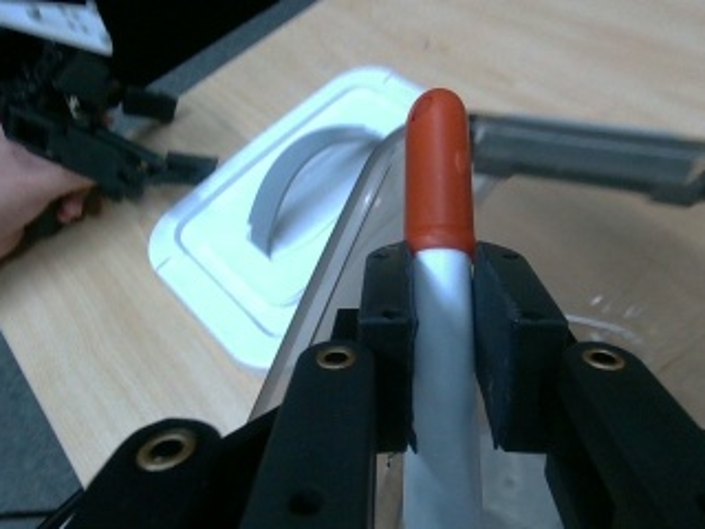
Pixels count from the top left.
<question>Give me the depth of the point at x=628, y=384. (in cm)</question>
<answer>Close to 6.2 cm.</answer>
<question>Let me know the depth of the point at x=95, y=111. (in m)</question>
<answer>That's 0.350 m.</answer>
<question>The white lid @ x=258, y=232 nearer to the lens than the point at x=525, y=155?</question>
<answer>No.</answer>
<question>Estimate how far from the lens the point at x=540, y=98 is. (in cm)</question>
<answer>Its depth is about 36.3 cm.</answer>
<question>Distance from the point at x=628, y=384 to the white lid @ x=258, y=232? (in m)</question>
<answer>That's roughly 0.293 m.</answer>
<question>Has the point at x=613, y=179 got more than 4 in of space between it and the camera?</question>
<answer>Yes.</answer>
